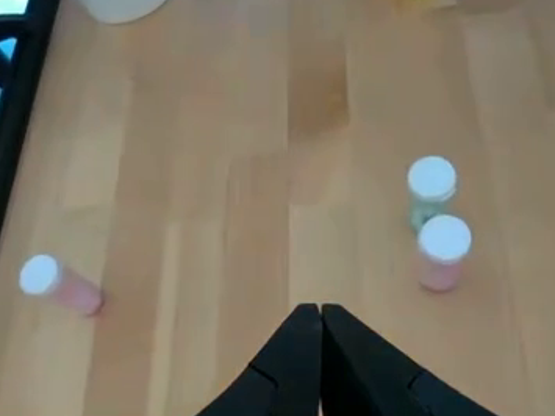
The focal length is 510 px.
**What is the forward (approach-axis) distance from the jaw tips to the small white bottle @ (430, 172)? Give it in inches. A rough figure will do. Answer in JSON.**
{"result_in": 7}

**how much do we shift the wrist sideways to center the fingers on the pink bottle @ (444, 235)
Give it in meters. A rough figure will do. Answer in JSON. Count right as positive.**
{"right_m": 0.08}

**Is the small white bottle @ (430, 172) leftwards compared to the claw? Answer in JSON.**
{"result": false}

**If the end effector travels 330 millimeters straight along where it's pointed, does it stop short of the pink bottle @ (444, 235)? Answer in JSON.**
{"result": false}

